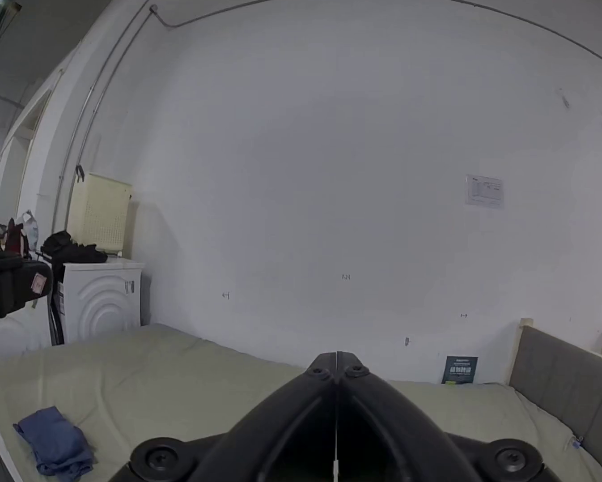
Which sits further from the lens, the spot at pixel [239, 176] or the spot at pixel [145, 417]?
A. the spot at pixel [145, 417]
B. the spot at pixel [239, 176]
B
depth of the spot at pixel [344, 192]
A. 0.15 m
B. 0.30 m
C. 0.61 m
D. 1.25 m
D
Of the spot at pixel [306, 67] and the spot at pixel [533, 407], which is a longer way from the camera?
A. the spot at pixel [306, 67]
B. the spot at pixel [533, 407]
A
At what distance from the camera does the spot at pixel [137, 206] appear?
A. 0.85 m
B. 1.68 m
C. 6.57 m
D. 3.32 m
B
